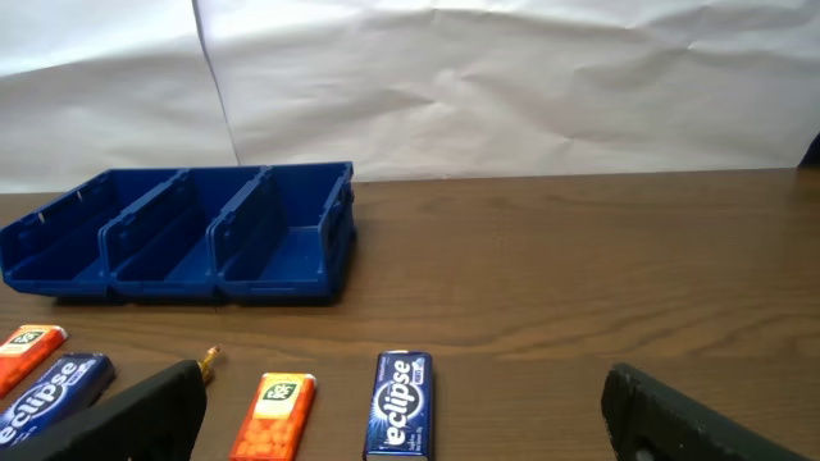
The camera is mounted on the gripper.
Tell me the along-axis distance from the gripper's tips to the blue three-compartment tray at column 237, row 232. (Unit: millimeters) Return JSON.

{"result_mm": 265}

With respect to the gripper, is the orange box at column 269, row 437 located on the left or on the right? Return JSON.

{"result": "left"}

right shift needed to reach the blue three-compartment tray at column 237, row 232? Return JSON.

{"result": false}

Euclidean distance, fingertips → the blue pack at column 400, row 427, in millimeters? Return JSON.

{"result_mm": 169}

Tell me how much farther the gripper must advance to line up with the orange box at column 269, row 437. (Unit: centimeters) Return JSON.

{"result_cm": 9}

